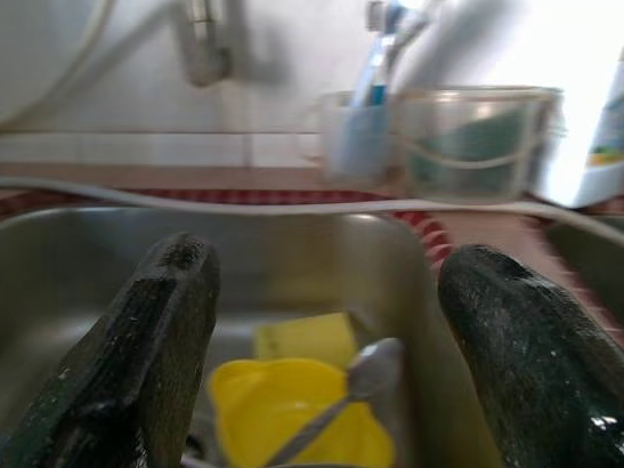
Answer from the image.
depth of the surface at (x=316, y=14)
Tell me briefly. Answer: 0.425 m.
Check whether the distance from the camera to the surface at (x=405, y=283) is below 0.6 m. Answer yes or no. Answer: yes
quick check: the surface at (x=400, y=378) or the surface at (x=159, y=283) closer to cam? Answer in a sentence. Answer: The surface at (x=159, y=283) is closer to the camera.
